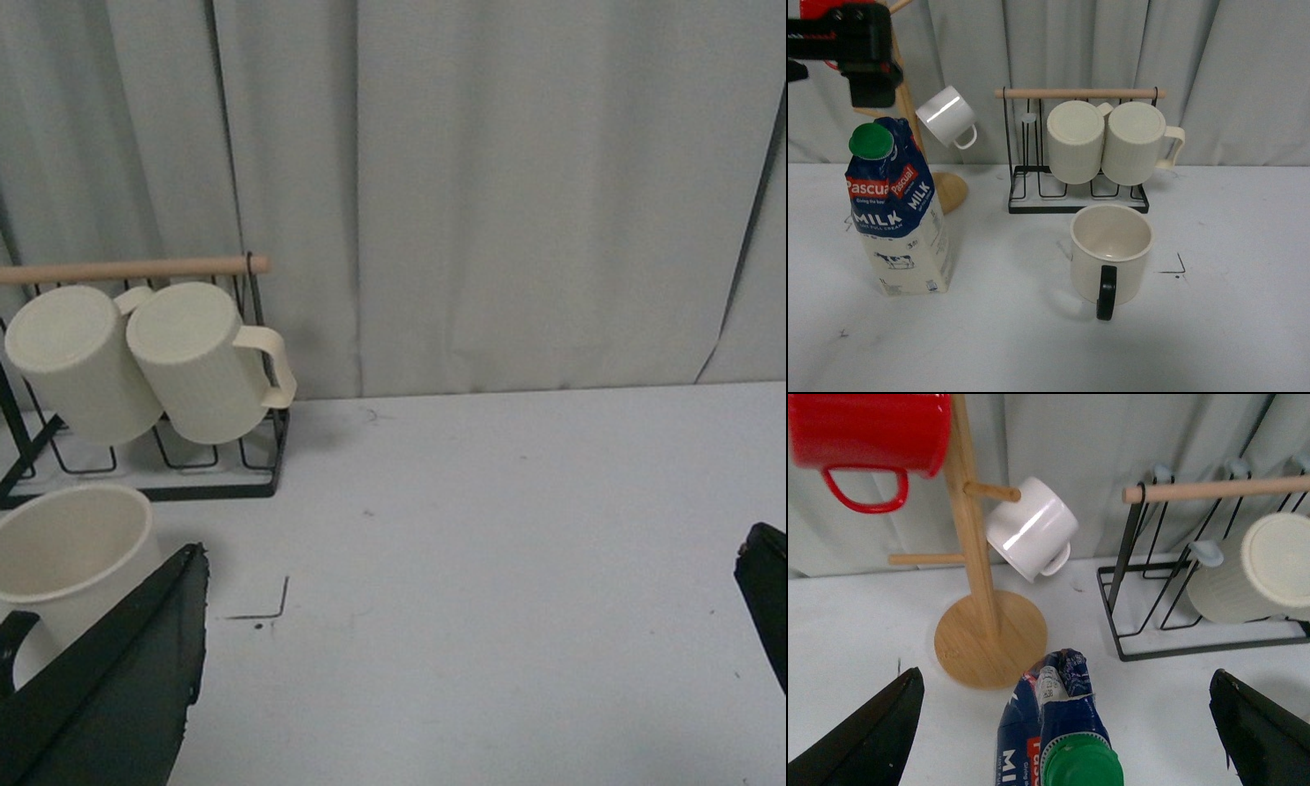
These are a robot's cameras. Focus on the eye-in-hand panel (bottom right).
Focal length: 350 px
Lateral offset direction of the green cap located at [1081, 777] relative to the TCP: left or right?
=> right
